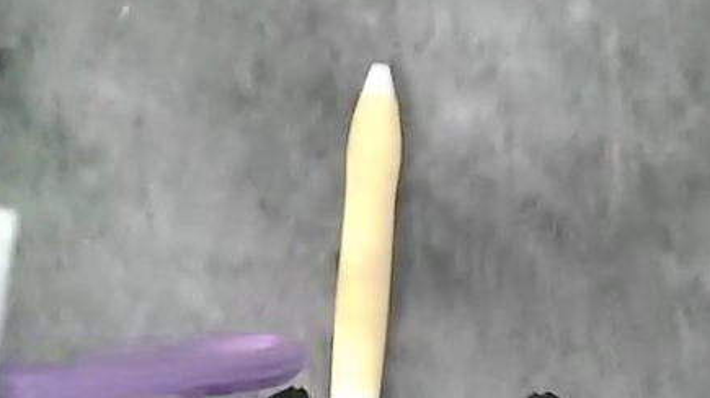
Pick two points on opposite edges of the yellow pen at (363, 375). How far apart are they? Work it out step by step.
Actual size ≈ 1.1 cm
Edges: (332, 372), (383, 377)
Apparent size = √((383 - 332)² + (377 - 372)²) = 51 px
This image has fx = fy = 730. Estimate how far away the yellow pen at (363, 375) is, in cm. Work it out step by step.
Depth = focal length · actual size / apparent size = 730 · 1.1 / 51 = 15.7 cm
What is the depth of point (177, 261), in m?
0.167
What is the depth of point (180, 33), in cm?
16.0
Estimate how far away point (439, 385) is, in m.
0.170
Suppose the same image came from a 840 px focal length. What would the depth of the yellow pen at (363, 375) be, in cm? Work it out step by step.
Depth = focal length · actual size / apparent size = 840 · 1.1 / 51 = 18.1 cm
